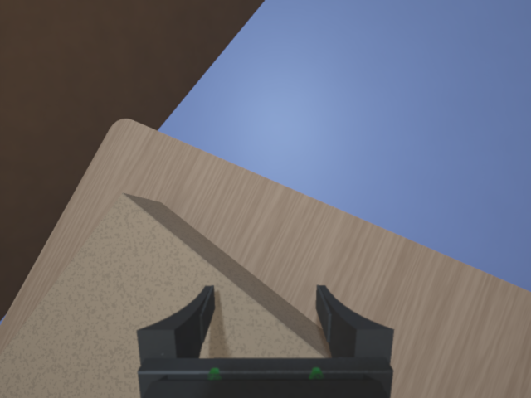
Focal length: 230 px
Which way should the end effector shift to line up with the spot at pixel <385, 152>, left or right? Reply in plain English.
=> To line up with the spot at pixel <385, 152>, the gripper must shift right.
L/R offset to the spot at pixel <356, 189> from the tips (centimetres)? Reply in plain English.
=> To line the gripper up with the spot at pixel <356, 189>, it needs to move 7.6cm to the right.
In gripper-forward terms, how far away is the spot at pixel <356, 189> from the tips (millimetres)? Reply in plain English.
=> Along the gripper's pointing direction, the spot at pixel <356, 189> lies ahead of the fingertips by 65mm.
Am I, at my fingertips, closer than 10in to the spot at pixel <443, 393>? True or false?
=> True.
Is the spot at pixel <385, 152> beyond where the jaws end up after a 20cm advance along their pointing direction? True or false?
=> False.
